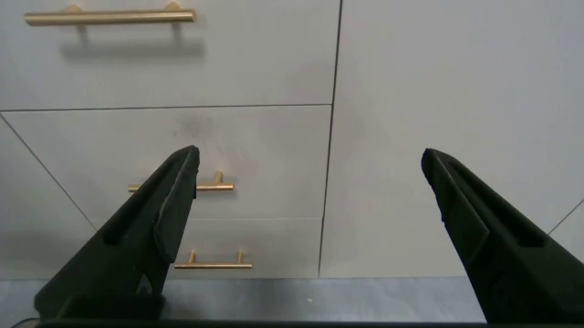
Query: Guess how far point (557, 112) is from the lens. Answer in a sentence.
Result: Measured from the camera, point (557, 112) is 33.3 centimeters away.
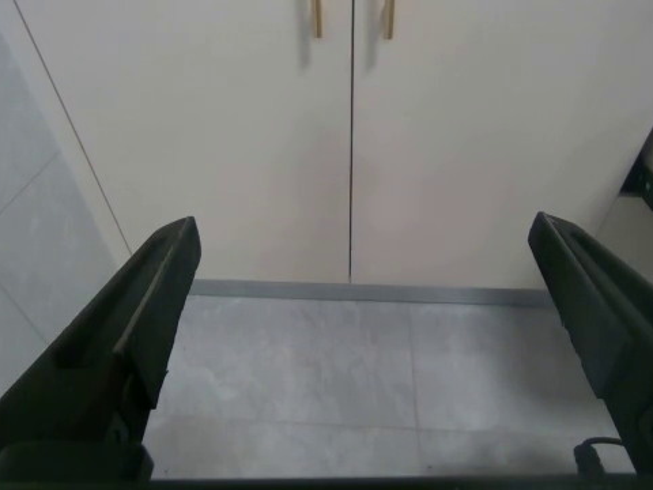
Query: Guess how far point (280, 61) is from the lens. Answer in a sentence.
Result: Measured from the camera, point (280, 61) is 58.3 centimeters away.
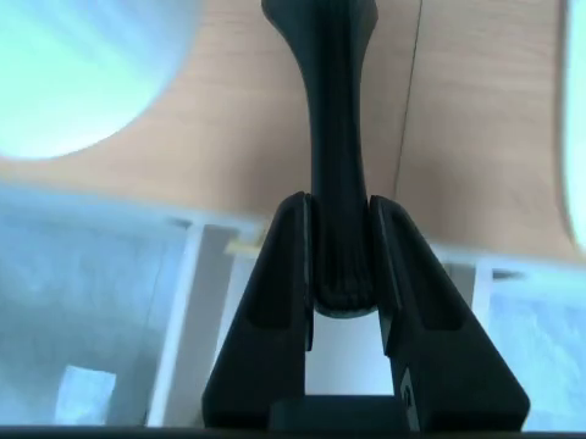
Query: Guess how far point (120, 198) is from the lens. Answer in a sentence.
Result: Measured from the camera, point (120, 198) is 23.3 centimeters away.
